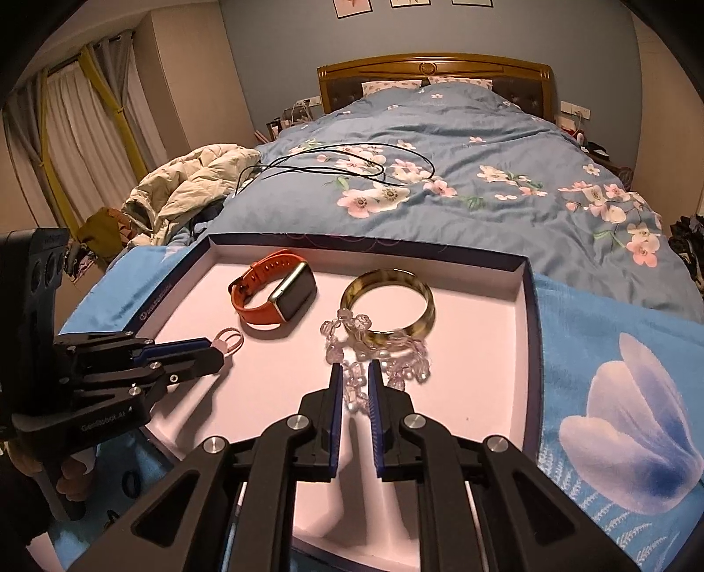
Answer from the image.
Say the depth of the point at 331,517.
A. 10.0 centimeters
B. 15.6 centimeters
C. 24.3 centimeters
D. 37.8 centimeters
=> A
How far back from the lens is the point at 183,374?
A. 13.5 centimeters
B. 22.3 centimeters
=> A
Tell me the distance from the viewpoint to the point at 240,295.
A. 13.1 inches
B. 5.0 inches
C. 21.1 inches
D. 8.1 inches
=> D
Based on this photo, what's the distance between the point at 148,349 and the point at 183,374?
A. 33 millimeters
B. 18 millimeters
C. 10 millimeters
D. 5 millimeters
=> A
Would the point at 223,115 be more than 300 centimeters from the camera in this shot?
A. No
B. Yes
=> A
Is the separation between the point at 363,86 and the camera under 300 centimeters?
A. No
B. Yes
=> B
